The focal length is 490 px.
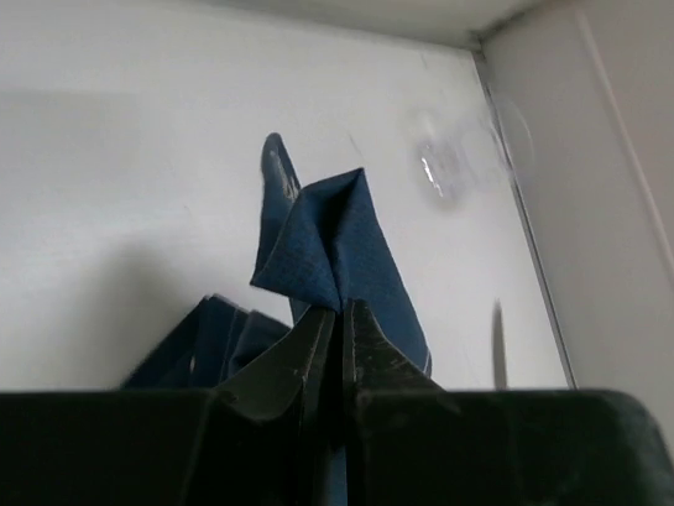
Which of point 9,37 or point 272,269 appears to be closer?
point 272,269

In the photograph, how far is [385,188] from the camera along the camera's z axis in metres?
0.473

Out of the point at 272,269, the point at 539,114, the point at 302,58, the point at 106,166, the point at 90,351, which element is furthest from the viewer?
the point at 539,114

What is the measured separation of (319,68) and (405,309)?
354 millimetres

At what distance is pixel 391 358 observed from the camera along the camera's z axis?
94mm

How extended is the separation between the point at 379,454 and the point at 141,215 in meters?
0.322

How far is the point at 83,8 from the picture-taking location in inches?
12.98

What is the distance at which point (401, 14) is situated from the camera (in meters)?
0.540

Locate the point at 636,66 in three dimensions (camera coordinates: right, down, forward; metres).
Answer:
(0.377, -0.235, 0.586)

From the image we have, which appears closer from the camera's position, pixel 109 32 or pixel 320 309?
pixel 320 309

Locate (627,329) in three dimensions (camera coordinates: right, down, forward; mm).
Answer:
(392, 103, 629)

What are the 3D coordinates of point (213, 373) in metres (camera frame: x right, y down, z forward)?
(-0.078, 0.076, 0.309)

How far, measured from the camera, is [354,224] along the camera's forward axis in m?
0.135

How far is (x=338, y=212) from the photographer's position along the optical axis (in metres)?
0.138

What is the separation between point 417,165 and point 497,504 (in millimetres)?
502

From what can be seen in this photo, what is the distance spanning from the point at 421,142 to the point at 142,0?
0.294 m

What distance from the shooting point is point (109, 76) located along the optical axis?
0.330 meters

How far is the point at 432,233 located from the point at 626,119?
1.082ft

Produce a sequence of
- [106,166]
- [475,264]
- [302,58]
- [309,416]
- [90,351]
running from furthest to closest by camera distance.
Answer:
1. [475,264]
2. [302,58]
3. [106,166]
4. [90,351]
5. [309,416]

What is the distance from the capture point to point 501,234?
58.7 cm

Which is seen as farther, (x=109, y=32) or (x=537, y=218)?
(x=537, y=218)

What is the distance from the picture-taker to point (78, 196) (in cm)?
30.3

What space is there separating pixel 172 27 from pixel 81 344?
238 millimetres
